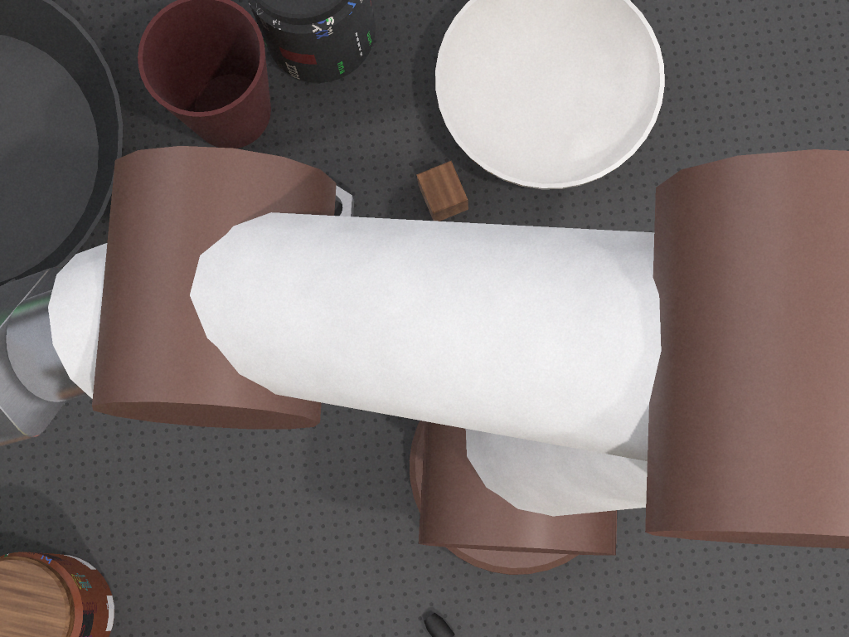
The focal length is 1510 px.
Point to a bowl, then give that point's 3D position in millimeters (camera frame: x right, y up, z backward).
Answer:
(550, 87), at (87, 160, -1045)

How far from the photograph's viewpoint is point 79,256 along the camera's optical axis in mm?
729

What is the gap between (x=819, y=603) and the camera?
0.981 m

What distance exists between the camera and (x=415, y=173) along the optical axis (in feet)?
3.421

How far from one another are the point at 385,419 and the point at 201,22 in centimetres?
28.8

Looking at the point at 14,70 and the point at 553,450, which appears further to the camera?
the point at 14,70

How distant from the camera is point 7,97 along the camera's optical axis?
1.060 meters

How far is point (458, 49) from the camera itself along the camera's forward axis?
102.9 centimetres

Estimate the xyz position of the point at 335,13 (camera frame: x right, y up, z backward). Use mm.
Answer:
(-56, 192, -951)

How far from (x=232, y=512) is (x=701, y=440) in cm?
59.8

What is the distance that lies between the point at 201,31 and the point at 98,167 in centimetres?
12.9

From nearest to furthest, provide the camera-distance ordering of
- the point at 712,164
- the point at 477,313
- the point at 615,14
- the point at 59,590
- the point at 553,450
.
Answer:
the point at 712,164 < the point at 477,313 < the point at 553,450 < the point at 59,590 < the point at 615,14

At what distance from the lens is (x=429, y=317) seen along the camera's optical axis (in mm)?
555

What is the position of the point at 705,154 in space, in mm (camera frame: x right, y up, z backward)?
(194, 113, -1037)

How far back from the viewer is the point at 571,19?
3.422ft

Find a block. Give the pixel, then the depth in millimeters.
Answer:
[443,192], 1010 millimeters

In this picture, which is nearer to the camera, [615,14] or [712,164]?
[712,164]

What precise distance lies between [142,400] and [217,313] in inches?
2.00

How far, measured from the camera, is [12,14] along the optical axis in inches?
41.38
